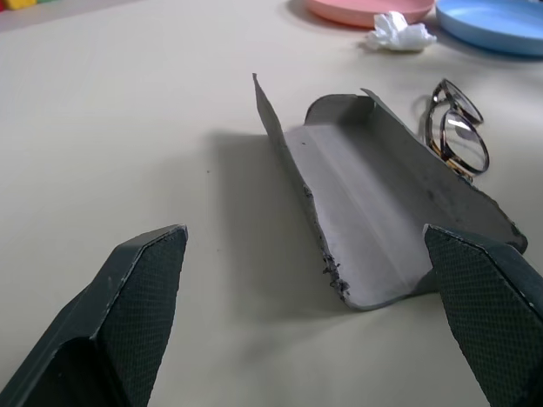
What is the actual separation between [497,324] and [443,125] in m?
0.21

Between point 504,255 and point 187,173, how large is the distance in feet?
0.58

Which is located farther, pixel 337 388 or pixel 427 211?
pixel 427 211

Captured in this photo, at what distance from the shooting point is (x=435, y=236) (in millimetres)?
98

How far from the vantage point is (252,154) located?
0.23 metres

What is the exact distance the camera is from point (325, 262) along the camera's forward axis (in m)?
0.17

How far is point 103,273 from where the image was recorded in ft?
0.23

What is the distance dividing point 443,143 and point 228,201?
155 millimetres

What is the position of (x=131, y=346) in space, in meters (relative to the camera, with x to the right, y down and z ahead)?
(-0.027, 0.028, 0.066)

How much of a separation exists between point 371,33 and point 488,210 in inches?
12.09

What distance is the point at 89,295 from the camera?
0.06 m

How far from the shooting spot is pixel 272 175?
0.22 metres

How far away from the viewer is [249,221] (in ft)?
0.62

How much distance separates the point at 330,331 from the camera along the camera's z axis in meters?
0.14

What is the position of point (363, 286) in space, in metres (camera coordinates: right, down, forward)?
(0.043, 0.039, 0.160)

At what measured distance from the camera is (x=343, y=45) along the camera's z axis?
0.40 meters

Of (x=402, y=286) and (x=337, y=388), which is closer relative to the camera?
(x=337, y=388)

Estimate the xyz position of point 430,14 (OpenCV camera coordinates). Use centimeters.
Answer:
(23.2, -27.7, 49.8)

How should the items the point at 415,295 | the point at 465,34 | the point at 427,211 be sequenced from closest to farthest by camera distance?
the point at 415,295 < the point at 427,211 < the point at 465,34

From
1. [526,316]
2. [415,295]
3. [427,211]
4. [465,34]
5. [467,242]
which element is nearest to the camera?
[526,316]

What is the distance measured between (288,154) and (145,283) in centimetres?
13.3

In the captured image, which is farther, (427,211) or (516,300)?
(427,211)
